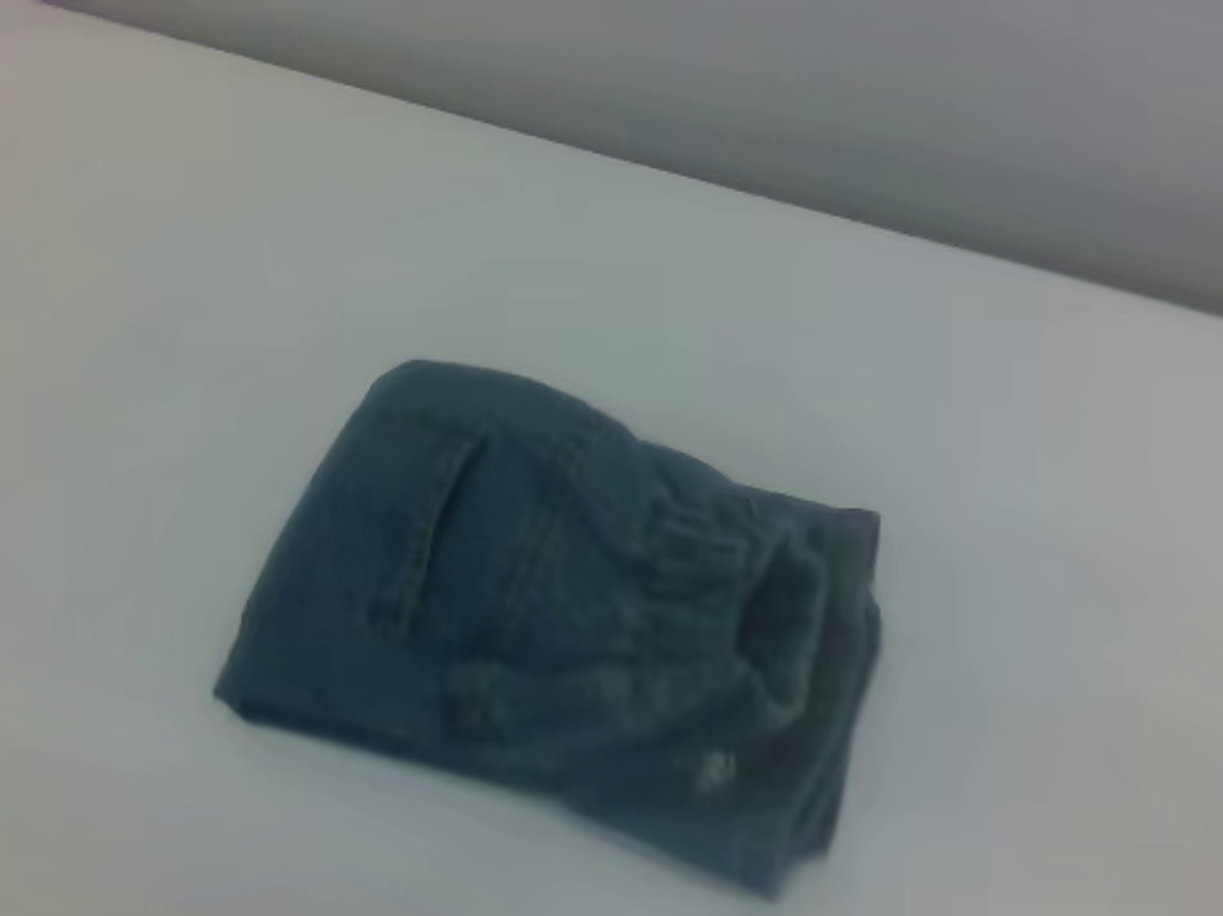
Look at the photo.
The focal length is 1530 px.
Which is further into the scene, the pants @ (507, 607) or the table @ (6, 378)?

The table

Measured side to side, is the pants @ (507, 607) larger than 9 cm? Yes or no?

Yes

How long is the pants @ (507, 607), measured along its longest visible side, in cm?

26.8 cm

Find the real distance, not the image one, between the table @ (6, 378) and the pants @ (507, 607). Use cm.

33.4 cm

